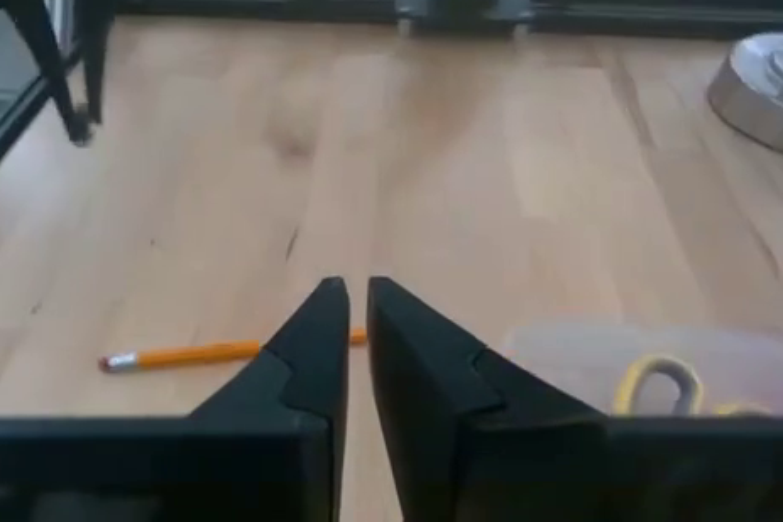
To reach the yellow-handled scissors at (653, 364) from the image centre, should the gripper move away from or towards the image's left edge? Away from
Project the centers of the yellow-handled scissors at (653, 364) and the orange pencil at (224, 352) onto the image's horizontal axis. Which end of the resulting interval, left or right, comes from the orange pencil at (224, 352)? Left
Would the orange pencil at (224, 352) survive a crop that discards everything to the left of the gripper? No
